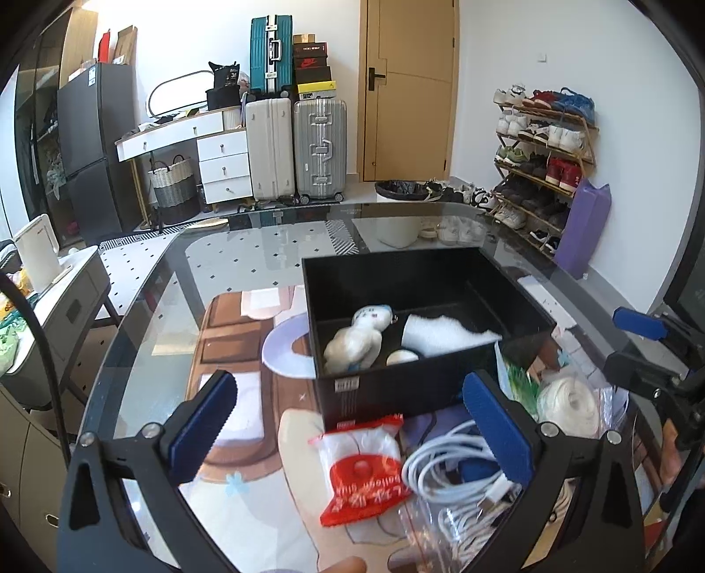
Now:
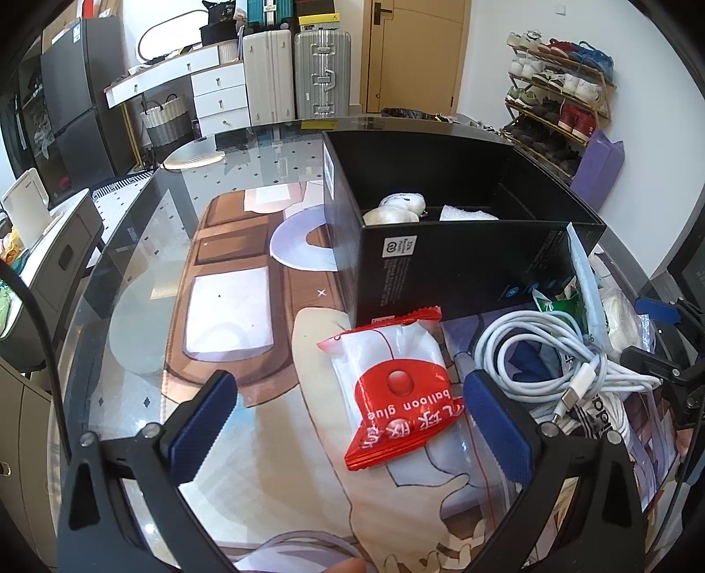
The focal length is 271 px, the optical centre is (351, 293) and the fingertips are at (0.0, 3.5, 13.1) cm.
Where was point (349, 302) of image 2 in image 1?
[320, 410]
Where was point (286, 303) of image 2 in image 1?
[274, 404]
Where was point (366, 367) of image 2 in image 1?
[338, 458]
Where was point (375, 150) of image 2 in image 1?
[346, 271]
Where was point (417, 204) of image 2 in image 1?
[384, 318]
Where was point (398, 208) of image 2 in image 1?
[362, 331]
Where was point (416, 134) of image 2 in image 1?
[382, 254]
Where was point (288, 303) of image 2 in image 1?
[275, 404]
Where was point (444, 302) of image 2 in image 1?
[403, 406]
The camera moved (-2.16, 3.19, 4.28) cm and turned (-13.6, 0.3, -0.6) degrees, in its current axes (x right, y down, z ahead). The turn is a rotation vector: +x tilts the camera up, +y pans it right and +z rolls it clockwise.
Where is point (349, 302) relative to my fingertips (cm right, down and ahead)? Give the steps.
Same point in image 1: (320, 410)
Lens distortion: too large to triangulate
Depth ≈ 14.1 cm
Right of the camera = (x - centre x) * depth / focal length = (349 - 351) * 14.1 / 271 = -0.1 cm
Down from the camera = (y - centre y) * depth / focal length = (302 - 293) * 14.1 / 271 = 0.5 cm
Offset = (right, down, depth) - fingertips = (-0.1, 0.5, 14.1) - (0.0, 3.5, 13.1) = (-0.1, -3.0, 1.0) cm
Would the fingertips close on that exact spot? no
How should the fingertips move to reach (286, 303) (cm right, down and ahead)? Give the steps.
Same point in image 1: (274, 404)
Lens distortion: too large to triangulate
Depth ≈ 16.2 cm
Right of the camera = (x - centre x) * depth / focal length = (286 - 351) * 16.2 / 271 = -3.9 cm
Down from the camera = (y - centre y) * depth / focal length = (303 - 293) * 16.2 / 271 = 0.6 cm
Offset = (right, down, depth) - fingertips = (-3.9, 0.6, 16.2) - (0.0, 3.5, 13.1) = (-3.9, -2.9, 3.1) cm
Would the fingertips close on that exact spot? no
